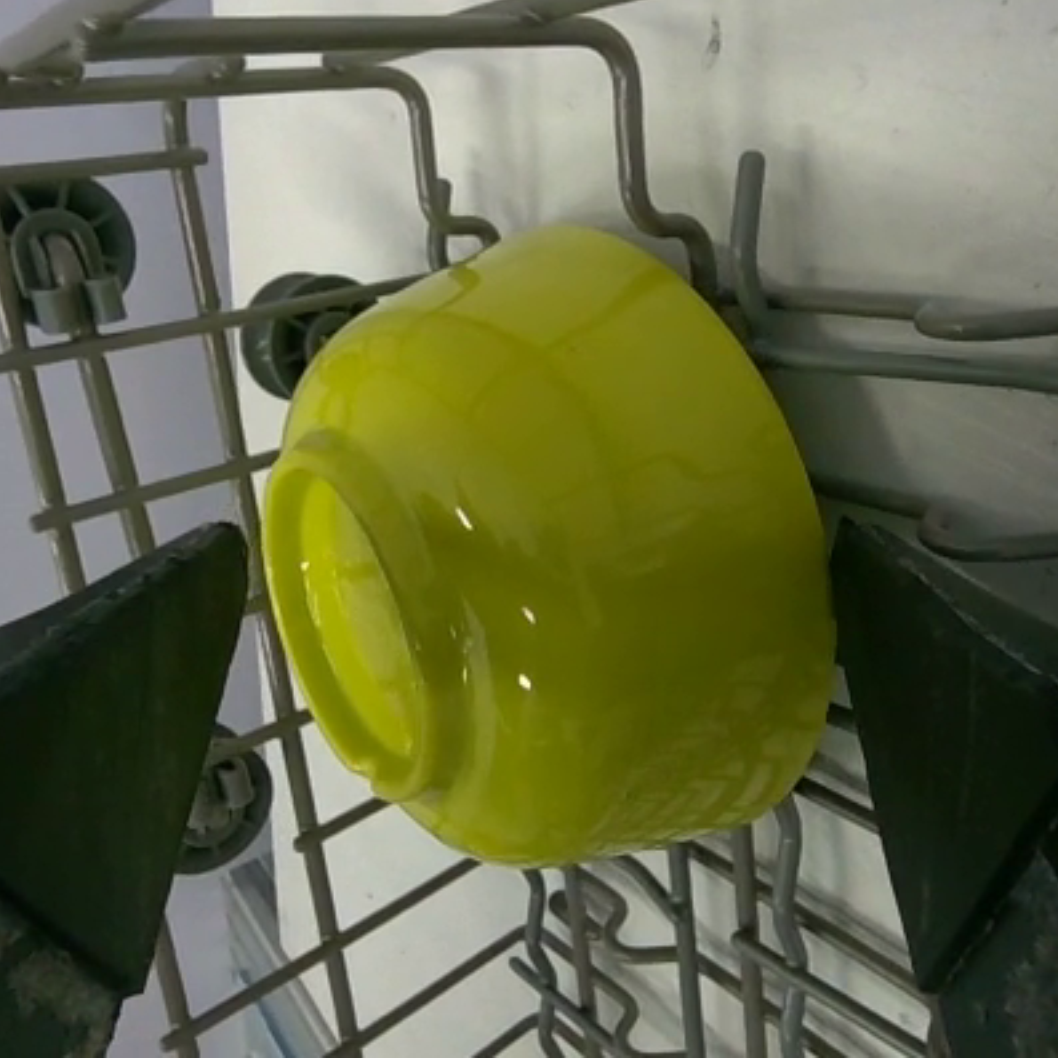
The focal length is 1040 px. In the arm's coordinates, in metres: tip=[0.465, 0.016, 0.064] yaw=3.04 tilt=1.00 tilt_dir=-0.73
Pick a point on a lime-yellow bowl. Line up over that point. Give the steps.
Lime-yellow bowl: pixel (544, 544)
Where the gripper would land: (530, 598)
Error right in the picture ~ 0.018 m
Error up in the picture ~ 0.018 m
Picture right, in the arm's axes = (cos(yaw), sin(yaw)) = (cos(3.04), sin(3.04)) = (-0.995, 0.101)
Picture up, in the arm's axes = (-sin(yaw), cos(yaw)) = (-0.101, -0.995)
Move = error right * picture right + error up * picture up = 0.018 * (-0.995, 0.101) + 0.018 * (-0.101, -0.995) = (-0.020, -0.016) m
New position = tip + move = (0.465, 0.016) + (-0.020, -0.016) = (0.445, 0.000) m
Distance to move = sqrt((-0.020)**2 + (-0.016)**2) = 0.026 m
Already lined up (within 0.02 m)? 0.026 >= 0.02, so no
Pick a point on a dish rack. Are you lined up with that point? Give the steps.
Dish rack: pixel (51, 278)
Where the gripper would land: (530, 598)
Error right in the picture ~ -0.086 m
Error up in the picture ~ 0.037 m
Picture right, in the arm's axes = (cos(yaw), sin(yaw)) = (cos(3.04), sin(3.04)) = (-0.995, 0.101)
Picture up, in the arm's axes = (-sin(yaw), cos(yaw)) = (-0.101, -0.995)
Move = error right * picture right + error up * picture up = -0.086 * (-0.995, 0.101) + 0.037 * (-0.101, -0.995) = (0.082, -0.046) m
New position = tip + move = (0.465, 0.016) + (0.082, -0.046) = (0.547, -0.030) m
Distance to move = sqrt(0.082**2 + (-0.046)**2) = 0.094 m
Lined up (within 0.02 m)? 0.094 >= 0.02, so no
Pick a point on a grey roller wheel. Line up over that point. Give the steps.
Grey roller wheel: pixel (235, 792)
Where the gripper would land: (530, 598)
Error right in the picture ~ -0.085 m
Error up in the picture ~ -0.076 m
Picture right, in the arm's axes = (cos(yaw), sin(yaw)) = (cos(3.04), sin(3.04)) = (-0.995, 0.101)
Picture up, in the arm's axes = (-sin(yaw), cos(yaw)) = (-0.101, -0.995)
Move = error right * picture right + error up * picture up = -0.085 * (-0.995, 0.101) + (-0.076) * (-0.101, -0.995) = (0.092, 0.067) m
New position = tip + move = (0.465, 0.016) + (0.092, 0.067) = (0.557, 0.083) m
Distance to move = sqrt(0.092**2 + 0.067**2) = 0.114 m
Already lined up (within 0.02 m)? 0.114 >= 0.02, so no
